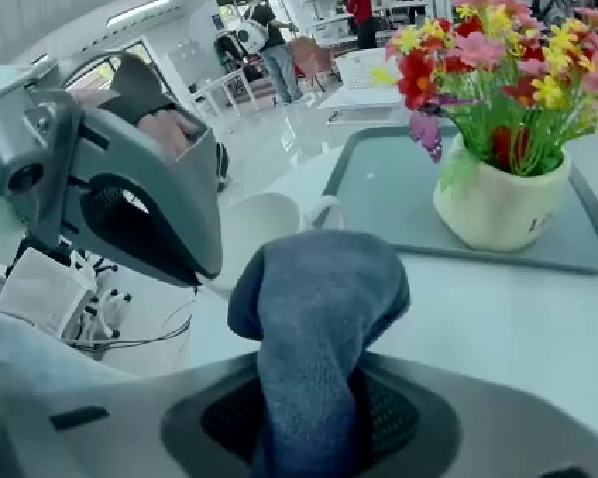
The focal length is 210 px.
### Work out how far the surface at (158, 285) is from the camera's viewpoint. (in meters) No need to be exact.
~1.35 meters.

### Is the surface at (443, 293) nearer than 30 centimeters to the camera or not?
Yes.

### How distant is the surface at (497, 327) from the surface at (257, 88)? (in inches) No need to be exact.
~168 inches.

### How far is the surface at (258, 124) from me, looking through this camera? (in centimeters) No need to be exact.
~257 centimeters.

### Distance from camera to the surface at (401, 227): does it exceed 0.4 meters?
No.

